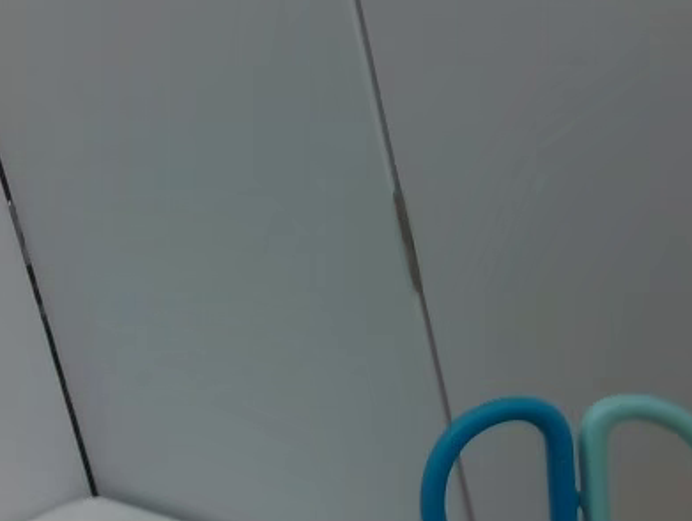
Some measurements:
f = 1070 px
> The surface at (661, 344) to the surface at (80, 330), how far?
462mm
> What is the depth value of the surface at (512, 286)?
444mm
> Which of the two, the surface at (52, 77) or the surface at (623, 330), is further from the camera?
the surface at (52, 77)
> Is the camera more than 360mm away from the surface at (4, 6)? Reply YES or NO.
YES
> Is the surface at (80, 330) nearer to the point the photo was taken from than the surface at (661, 344)? Reply YES or NO.
NO
> Can you tell if the surface at (32, 209) is more than 1000mm away from the camera? Reply YES or NO.
NO
> Roughly how far is the surface at (52, 77) from the surface at (512, 286) in the actual scene?
365mm
